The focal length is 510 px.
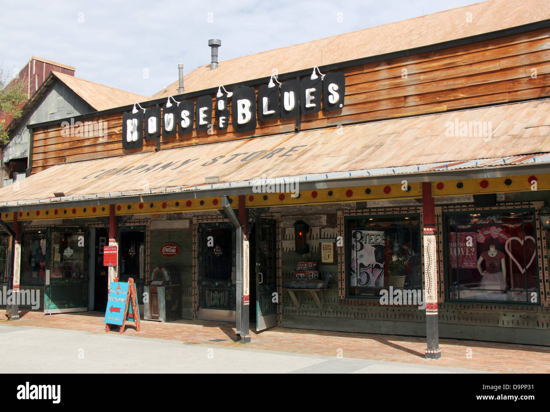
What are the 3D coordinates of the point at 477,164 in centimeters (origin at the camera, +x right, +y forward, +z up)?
(264, 662, 54)

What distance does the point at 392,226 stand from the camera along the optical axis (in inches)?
397

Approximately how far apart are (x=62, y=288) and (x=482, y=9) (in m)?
14.5

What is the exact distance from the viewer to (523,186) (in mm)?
7078

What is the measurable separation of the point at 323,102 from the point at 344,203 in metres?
2.20

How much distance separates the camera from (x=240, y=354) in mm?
8110

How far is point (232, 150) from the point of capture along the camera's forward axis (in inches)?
444

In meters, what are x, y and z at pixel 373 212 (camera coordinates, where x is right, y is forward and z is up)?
(1.98, 10.22, -0.13)

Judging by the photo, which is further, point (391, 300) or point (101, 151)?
point (101, 151)

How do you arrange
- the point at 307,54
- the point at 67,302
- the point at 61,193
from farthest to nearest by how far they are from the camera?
the point at 307,54 → the point at 67,302 → the point at 61,193

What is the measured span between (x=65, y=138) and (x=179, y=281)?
6330mm

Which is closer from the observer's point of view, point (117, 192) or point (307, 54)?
point (117, 192)

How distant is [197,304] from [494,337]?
6853 mm

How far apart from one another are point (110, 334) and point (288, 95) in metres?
6.35

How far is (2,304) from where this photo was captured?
52.4ft

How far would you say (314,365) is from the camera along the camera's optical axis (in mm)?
7152

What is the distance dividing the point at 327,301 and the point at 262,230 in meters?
2.05

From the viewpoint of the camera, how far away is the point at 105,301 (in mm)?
14999

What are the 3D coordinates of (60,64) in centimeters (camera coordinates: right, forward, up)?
(-1020, 2411, 673)

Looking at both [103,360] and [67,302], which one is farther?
[67,302]

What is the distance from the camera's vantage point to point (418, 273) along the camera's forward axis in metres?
9.72

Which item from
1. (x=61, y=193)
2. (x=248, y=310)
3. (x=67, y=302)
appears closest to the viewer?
(x=248, y=310)

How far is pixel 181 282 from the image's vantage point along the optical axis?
12784 mm
